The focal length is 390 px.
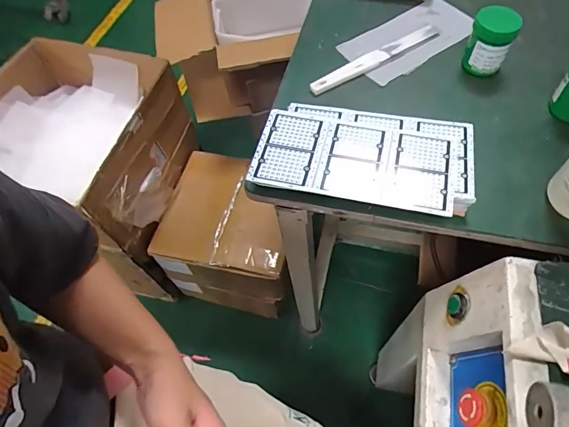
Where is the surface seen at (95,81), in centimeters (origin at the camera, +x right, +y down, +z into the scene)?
(-46.9, -32.9, 101.3)

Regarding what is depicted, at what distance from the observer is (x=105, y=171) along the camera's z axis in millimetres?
783

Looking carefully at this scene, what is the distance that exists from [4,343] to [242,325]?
2.984ft

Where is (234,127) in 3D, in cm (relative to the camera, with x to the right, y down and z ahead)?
(-14.5, -25.3, 116.2)

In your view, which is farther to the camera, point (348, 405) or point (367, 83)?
point (348, 405)

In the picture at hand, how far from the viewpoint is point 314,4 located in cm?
70.7

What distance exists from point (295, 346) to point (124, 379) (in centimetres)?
68.2

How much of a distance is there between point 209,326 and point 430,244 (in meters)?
0.66

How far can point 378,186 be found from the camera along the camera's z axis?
45.5 cm

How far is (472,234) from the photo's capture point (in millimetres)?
457

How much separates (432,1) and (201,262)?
0.71 meters

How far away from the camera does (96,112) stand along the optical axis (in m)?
1.03

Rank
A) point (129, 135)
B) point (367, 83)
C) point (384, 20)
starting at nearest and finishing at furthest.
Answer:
point (367, 83), point (384, 20), point (129, 135)

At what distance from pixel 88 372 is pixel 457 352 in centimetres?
45.4

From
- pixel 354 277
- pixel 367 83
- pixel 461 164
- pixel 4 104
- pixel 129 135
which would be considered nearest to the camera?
pixel 461 164

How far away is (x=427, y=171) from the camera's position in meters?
0.46

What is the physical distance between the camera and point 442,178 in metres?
0.45

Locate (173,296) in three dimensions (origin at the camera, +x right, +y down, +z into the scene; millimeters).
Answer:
(-314, 237, 1137)

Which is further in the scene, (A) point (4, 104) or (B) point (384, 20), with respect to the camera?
(A) point (4, 104)

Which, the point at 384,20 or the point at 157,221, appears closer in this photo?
the point at 384,20

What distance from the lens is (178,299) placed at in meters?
1.15

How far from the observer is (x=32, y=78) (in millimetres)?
1020

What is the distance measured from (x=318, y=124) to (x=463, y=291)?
0.28 metres
